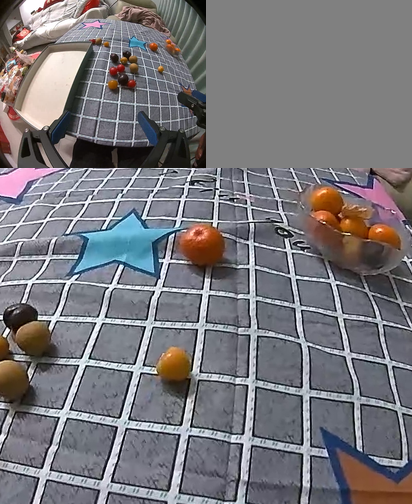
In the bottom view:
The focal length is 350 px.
Farther one, the point at (93, 221) or the point at (132, 302)? point at (93, 221)
Farther one, the point at (61, 479) or the mandarin @ (203, 243)? mandarin @ (203, 243)
Farther one, the point at (276, 297) or the point at (33, 419)? point at (276, 297)
Farther one, the point at (249, 337) or the point at (153, 241)? point at (153, 241)
Compute the norm of the vector from the point at (33, 419) to the mandarin @ (203, 243). Measure in cm. 20.0
